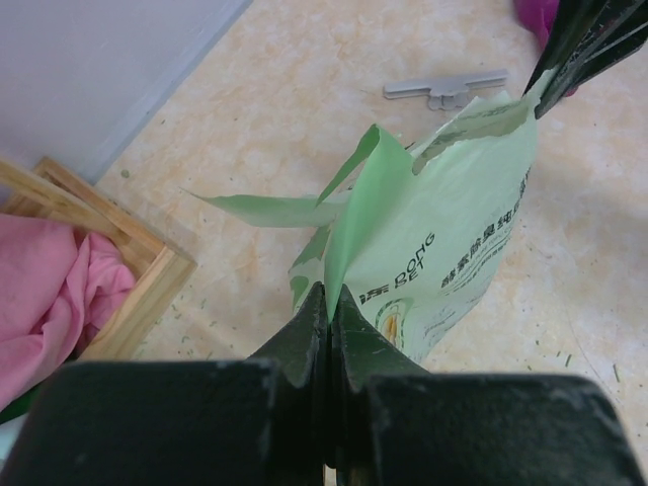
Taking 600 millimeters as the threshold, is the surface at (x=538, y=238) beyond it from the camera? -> No
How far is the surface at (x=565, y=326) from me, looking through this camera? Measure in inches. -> 15.2 inches
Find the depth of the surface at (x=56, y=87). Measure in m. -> 0.459 meters
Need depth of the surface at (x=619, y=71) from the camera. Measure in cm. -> 46.0 centimeters
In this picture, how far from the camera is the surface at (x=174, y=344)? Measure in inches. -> 17.4 inches
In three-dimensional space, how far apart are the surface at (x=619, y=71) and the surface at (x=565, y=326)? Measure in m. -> 0.313 meters
